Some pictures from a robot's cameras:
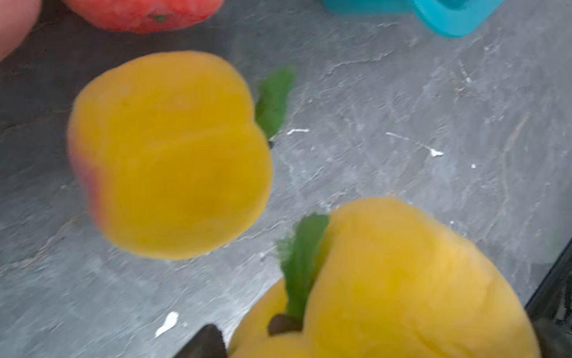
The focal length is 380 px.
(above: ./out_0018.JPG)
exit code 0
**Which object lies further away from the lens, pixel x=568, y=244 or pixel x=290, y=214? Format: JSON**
{"estimate": "pixel x=568, y=244"}

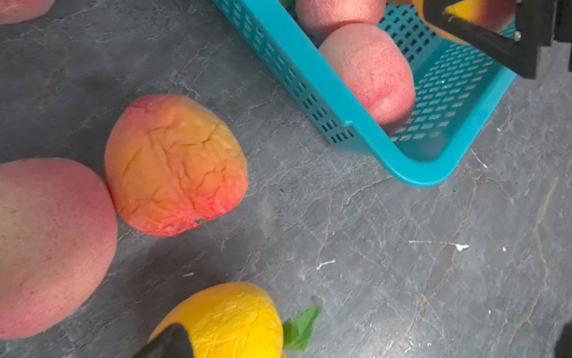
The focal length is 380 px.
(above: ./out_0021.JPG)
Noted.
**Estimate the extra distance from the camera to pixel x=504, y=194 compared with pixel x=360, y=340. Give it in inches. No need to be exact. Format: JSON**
{"estimate_in": 3}

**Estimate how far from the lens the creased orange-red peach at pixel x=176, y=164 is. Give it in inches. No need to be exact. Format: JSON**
{"estimate_in": 8}

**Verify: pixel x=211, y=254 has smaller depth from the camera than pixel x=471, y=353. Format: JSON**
{"estimate": true}

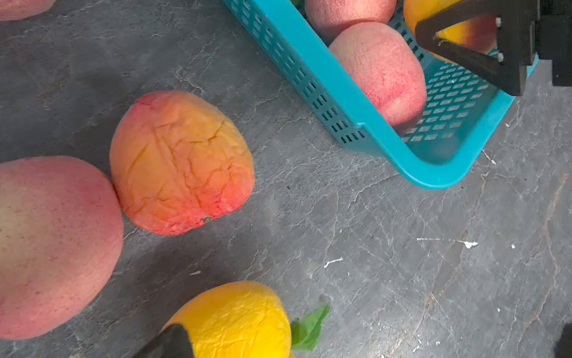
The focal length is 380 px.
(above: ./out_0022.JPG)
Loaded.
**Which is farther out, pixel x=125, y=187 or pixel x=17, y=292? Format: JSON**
{"estimate": "pixel x=125, y=187"}

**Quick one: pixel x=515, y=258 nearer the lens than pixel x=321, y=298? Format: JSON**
{"estimate": false}

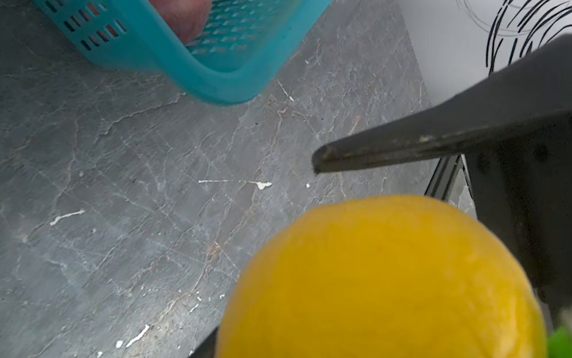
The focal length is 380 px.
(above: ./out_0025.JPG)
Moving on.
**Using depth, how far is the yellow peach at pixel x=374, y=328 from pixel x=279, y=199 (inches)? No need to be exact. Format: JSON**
{"estimate_in": 11}

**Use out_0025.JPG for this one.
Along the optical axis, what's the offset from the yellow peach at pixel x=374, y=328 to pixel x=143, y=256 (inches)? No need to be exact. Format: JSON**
{"estimate_in": 8}

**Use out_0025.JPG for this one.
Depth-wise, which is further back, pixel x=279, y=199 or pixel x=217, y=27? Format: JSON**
{"estimate": "pixel x=279, y=199"}

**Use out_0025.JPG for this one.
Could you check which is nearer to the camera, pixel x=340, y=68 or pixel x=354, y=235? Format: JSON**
{"estimate": "pixel x=354, y=235"}

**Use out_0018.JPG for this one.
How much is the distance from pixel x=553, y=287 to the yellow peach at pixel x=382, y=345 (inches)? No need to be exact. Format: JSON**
{"estimate_in": 17}

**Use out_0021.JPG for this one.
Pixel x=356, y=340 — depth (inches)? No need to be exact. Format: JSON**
{"estimate_in": 12}

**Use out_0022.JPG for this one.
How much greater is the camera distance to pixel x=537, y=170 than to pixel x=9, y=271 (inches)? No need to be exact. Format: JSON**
{"estimate_in": 8}

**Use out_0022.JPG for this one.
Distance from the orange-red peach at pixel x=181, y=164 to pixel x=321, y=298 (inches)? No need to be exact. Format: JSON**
{"estimate_in": 5}

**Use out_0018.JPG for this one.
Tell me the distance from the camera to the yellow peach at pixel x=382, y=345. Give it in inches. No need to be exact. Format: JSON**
{"estimate_in": 3}

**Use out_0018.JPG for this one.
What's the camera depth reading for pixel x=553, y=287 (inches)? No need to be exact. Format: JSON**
{"estimate_in": 15}

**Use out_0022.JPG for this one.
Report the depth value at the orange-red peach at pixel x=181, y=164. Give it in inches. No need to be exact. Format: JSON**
{"estimate_in": 8}

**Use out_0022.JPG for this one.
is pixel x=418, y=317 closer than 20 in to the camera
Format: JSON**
{"estimate": true}

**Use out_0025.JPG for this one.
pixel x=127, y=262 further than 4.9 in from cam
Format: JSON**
{"estimate": true}

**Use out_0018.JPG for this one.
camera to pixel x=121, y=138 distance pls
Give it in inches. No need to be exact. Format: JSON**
{"estimate_in": 6}

